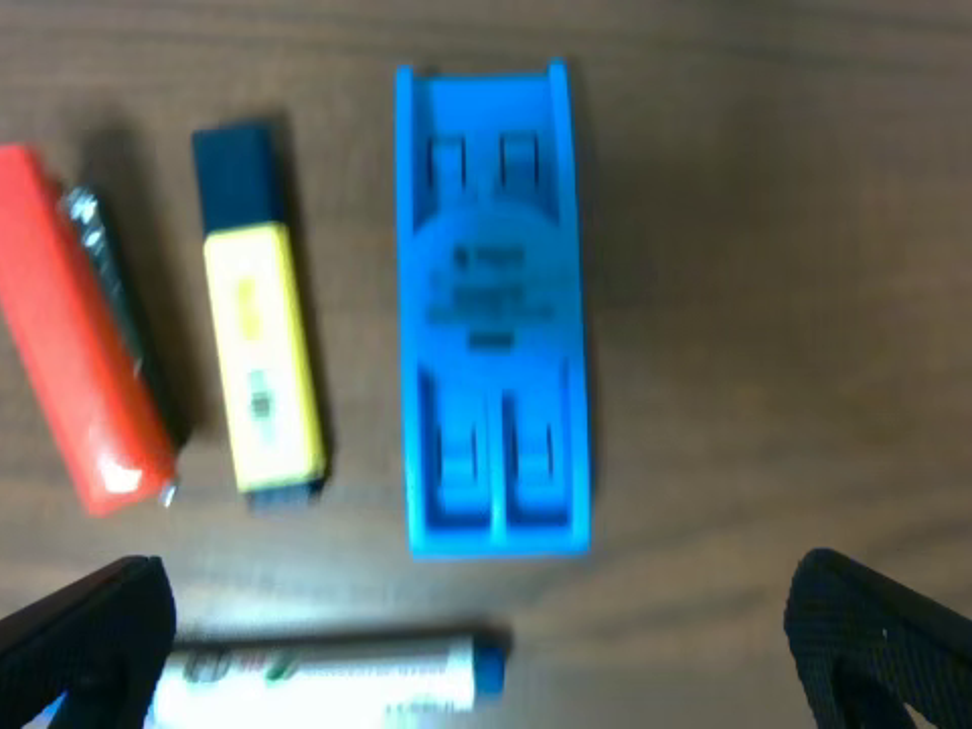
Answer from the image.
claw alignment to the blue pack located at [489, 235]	0.4 centimeters right and 2.7 centimeters up
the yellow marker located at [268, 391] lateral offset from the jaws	6.0 centimeters left
